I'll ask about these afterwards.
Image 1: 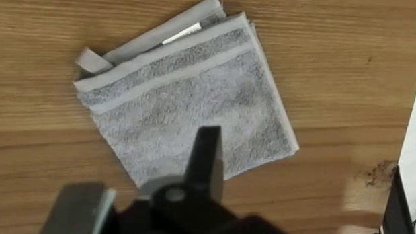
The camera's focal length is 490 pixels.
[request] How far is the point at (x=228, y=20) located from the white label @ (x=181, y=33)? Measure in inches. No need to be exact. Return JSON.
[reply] {"estimate_in": 2}
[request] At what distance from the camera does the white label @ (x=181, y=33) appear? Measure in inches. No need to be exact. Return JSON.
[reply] {"estimate_in": 19}
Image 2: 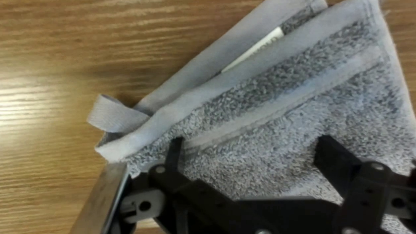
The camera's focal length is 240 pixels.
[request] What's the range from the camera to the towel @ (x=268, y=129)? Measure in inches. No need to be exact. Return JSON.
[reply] {"estimate_in": 6}
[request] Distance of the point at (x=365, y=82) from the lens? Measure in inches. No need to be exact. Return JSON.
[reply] {"estimate_in": 6}
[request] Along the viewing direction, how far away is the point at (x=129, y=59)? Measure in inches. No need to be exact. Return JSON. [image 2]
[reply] {"estimate_in": 6}
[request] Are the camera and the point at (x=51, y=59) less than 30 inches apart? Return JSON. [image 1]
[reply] {"estimate": true}
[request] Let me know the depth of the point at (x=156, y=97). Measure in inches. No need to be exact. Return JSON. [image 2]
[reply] {"estimate_in": 6}
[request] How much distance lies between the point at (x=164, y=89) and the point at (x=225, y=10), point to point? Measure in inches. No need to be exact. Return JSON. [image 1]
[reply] {"estimate_in": 4}
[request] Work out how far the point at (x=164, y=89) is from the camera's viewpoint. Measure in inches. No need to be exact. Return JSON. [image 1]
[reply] {"estimate_in": 19}
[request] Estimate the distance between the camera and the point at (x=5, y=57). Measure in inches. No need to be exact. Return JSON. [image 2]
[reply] {"estimate_in": 6}
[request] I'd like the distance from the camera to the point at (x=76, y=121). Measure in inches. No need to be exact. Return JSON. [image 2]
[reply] {"estimate_in": 7}
